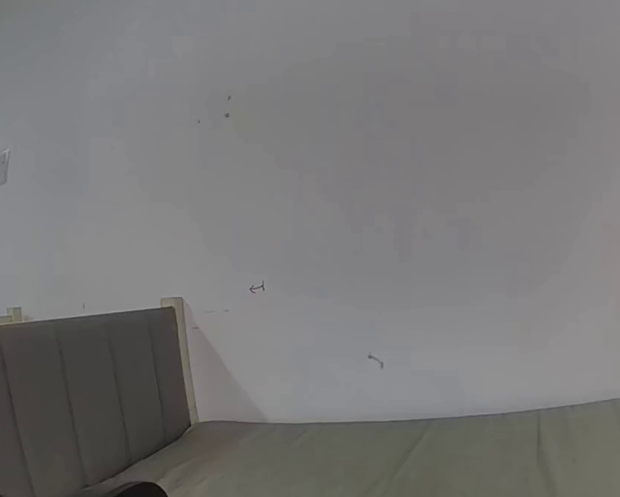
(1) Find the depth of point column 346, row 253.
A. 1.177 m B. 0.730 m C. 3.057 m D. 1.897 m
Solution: A
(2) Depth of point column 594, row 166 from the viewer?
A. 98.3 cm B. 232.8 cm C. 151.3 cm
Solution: A
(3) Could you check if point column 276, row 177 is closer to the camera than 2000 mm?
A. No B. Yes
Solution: B
